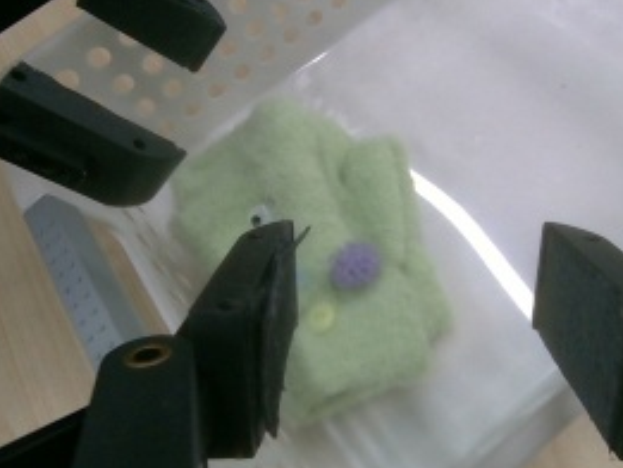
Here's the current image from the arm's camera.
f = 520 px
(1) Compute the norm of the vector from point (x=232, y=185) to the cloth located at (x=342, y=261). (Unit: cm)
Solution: 5.4 cm.
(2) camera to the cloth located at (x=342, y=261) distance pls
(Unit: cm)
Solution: 17.0 cm.
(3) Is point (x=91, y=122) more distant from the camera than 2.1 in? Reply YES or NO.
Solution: YES.
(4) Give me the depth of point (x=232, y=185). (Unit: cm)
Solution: 19.5 cm.
